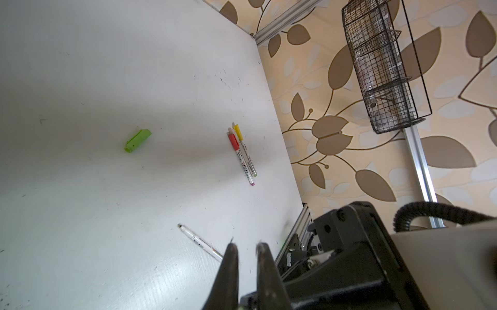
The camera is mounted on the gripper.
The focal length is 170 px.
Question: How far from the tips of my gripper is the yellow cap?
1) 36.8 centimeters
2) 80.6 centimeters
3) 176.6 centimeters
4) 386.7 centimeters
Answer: 1)

